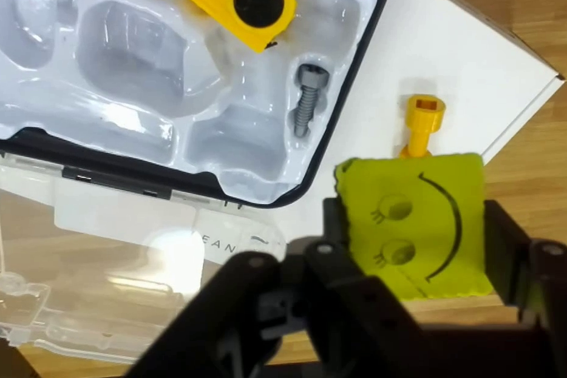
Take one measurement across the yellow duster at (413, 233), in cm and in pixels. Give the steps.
Actual size ≈ 4.9 cm
Endpoints: (408, 157), (419, 299)
Apparent size = √((419 − 408)² + (299 − 157)²) = 142 px
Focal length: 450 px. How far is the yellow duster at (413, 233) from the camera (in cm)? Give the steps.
Depth = focal length × actual size ÷ apparent size = 450 × 4.9 ÷ 142 = 15.5 cm
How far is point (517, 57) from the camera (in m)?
0.346
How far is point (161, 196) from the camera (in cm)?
37.5
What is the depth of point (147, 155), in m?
0.328
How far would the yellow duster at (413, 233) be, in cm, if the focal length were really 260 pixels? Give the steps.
Depth = focal length × actual size ÷ apparent size = 260 × 4.9 ÷ 142 = 9.0 cm
